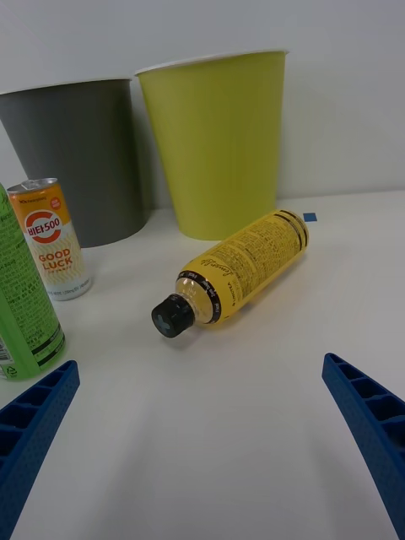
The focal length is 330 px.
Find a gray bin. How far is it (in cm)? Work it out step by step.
Location: (84, 169)
Opposite edges: (61, 85), (90, 246)
Size in pixels = sqrt((90 - 61)^2 + (246 - 85)^2) = 164 px
Actual size ≈ 22.7 cm
Depth = focal length * actual size / size in pixels = 330 * 22.7 / 164 = 45.7 cm
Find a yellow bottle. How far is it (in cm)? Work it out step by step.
Location: (249, 263)
Opposite edges: (209, 250), (250, 300)
Size in pixels = sqrt((250 - 209)^2 + (300 - 250)^2) = 65 px
Actual size ≈ 6.1 cm
Depth = focal length * actual size / size in pixels = 330 * 6.1 / 65 = 31.0 cm
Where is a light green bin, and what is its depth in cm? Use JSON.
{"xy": [219, 143], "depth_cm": 41.3}
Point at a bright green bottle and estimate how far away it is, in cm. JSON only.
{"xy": [22, 304], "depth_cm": 25.7}
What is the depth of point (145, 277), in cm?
41.9
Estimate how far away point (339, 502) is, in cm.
17.2
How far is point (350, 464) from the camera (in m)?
0.188
